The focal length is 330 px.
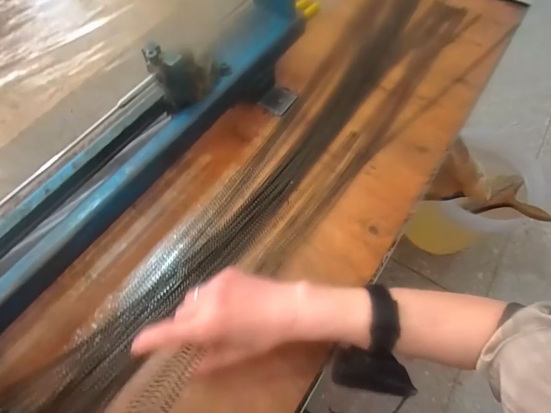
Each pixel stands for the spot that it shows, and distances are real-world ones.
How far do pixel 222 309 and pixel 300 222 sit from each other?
0.18 m

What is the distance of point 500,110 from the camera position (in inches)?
57.37

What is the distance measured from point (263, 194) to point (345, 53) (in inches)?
12.09

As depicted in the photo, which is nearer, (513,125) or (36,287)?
(36,287)

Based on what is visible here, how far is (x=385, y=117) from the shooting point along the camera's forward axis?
0.52 meters

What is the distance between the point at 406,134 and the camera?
1.641 ft

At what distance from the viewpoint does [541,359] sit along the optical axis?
239 millimetres

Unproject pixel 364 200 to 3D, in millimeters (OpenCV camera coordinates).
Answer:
(122, -8, 446)

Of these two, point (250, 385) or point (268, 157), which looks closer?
point (250, 385)

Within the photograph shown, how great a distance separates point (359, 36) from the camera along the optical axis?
0.58 metres

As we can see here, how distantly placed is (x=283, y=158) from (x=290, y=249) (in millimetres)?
144

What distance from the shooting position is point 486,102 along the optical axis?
1505 millimetres

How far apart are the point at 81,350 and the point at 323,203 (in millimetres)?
343

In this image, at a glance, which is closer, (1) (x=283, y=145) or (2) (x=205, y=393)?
(2) (x=205, y=393)

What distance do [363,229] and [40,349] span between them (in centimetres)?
41.1

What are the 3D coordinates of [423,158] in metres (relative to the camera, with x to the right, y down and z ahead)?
(0.217, -0.071, 0.479)

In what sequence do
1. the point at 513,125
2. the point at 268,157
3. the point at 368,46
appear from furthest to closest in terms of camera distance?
1. the point at 513,125
2. the point at 368,46
3. the point at 268,157

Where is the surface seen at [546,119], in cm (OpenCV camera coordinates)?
(112.1, -36.0, 135.4)

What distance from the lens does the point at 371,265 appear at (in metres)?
0.41

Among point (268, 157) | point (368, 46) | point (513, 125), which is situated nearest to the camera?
point (268, 157)

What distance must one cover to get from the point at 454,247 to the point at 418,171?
0.79 metres

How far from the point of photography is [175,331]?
28.4 cm

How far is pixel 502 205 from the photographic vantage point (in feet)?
2.82
